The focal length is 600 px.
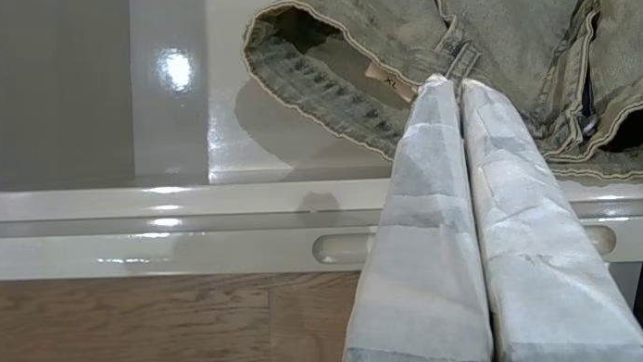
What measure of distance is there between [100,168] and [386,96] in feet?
0.672

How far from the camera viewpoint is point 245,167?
1.450 feet

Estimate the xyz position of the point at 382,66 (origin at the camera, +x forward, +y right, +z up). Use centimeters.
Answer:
(28.1, 3.0, 5.5)

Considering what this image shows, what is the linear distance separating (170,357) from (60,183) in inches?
21.00

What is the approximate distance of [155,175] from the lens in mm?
451

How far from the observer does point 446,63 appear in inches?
11.84

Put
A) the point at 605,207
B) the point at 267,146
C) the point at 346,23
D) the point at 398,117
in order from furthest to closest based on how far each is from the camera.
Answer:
the point at 267,146 → the point at 398,117 → the point at 346,23 → the point at 605,207

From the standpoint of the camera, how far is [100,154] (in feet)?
1.357

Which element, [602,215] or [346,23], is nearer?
[602,215]

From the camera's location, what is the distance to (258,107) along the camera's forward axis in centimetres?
43.8

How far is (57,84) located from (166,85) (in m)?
0.091

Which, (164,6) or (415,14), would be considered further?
(164,6)

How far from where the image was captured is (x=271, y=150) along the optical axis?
0.439 m

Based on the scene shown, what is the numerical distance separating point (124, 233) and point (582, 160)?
20.0 centimetres

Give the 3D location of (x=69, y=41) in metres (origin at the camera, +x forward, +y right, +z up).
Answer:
(0.381, -0.150, 0.086)

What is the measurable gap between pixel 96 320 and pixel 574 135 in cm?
75.9

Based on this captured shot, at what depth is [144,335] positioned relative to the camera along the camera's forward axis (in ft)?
2.808

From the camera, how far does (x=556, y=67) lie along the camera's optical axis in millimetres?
339

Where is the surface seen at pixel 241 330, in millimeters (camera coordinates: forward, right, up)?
(832, -100, -194)

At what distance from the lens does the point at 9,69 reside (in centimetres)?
33.0

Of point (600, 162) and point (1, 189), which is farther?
point (1, 189)

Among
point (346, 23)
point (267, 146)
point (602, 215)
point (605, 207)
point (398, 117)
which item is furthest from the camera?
point (267, 146)

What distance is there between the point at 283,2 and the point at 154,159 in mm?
207
